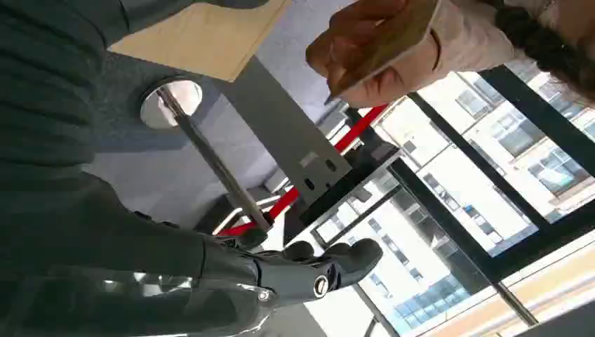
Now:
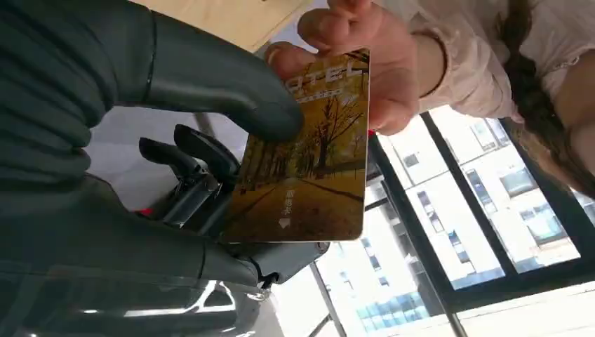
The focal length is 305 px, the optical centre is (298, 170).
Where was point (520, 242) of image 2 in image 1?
[539, 198]
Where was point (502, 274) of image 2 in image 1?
[532, 231]
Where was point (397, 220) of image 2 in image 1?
[415, 206]
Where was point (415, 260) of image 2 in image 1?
[445, 240]
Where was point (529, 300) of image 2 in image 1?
[565, 253]
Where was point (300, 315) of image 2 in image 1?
[343, 329]
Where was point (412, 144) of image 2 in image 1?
[406, 131]
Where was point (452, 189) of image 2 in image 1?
[457, 164]
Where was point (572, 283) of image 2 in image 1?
out of view
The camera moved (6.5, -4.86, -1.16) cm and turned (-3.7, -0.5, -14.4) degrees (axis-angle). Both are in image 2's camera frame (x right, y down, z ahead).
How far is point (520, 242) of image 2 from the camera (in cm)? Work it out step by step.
In image 1: (539, 198)
Lens distortion: small
With the camera's turn undone = (539, 198) rotated by (3.7, 0.5, 14.4) degrees = (529, 238)
Shift in x = 529 − 520 = 9 px, too small to triangulate
Depth ≈ 278.4 cm
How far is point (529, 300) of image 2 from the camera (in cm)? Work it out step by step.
In image 1: (565, 253)
Lens distortion: small
With the camera's turn undone = (565, 253) rotated by (3.7, 0.5, 14.4) degrees = (537, 296)
Shift in x = 537 − 529 = 8 px, too small to triangulate
Depth ≈ 280.9 cm
